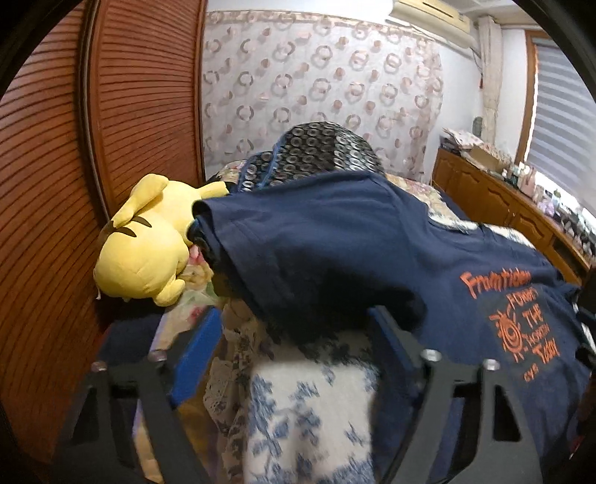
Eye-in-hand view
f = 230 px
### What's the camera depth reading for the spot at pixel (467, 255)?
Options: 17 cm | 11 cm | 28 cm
28 cm

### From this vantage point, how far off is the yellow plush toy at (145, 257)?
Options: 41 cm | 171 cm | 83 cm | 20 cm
41 cm

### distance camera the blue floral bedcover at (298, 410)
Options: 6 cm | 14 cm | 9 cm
14 cm

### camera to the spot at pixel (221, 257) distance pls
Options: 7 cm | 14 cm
14 cm

